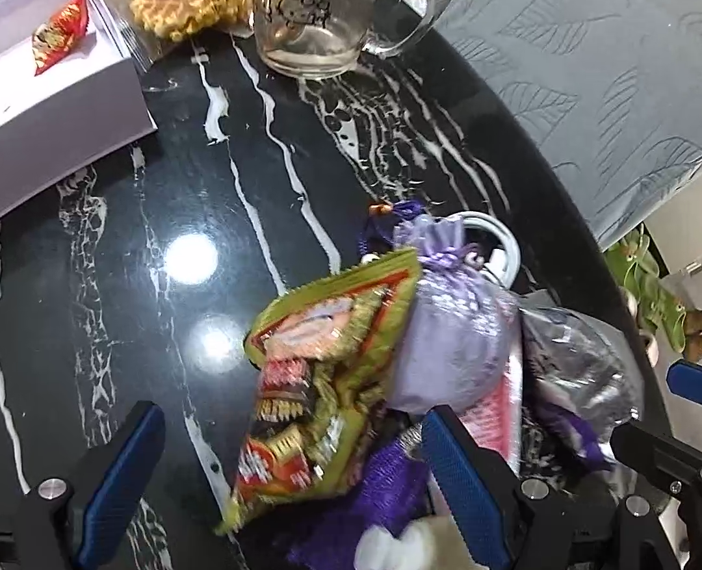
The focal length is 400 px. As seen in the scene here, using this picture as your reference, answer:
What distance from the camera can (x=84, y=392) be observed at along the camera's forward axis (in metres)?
0.148

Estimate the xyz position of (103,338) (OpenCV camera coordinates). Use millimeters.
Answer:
(-114, 25, 159)

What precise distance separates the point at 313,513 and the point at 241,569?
1.63 inches

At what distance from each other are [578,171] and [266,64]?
0.371 m

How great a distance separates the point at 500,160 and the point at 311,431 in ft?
0.713

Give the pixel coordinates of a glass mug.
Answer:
(318,8)

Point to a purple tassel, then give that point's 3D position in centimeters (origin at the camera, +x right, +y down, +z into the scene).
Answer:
(355, 515), at (0.5, 9.6, 14.8)

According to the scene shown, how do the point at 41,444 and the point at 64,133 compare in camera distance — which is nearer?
the point at 41,444

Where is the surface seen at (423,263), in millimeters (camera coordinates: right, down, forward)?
(26, -8, 144)

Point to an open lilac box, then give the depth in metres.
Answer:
[19, 119], 0.135 metres

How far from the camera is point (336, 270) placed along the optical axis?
194 mm

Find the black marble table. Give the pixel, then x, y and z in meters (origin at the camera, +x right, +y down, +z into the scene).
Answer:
[82, 314], at (-0.128, 0.014, 0.161)

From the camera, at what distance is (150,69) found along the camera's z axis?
0.748 ft

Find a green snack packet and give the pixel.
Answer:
[324,379]

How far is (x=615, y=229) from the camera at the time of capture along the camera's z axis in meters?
0.400

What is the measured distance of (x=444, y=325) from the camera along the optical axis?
13.9 centimetres

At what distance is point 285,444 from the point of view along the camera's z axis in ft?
0.346

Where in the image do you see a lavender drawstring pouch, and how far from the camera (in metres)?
(454, 334), 0.140 metres

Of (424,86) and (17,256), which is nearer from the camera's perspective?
(17,256)

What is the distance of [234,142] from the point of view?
21.3cm

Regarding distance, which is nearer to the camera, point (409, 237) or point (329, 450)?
point (329, 450)

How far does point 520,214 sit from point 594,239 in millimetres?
69

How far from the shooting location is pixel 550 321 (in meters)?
0.156
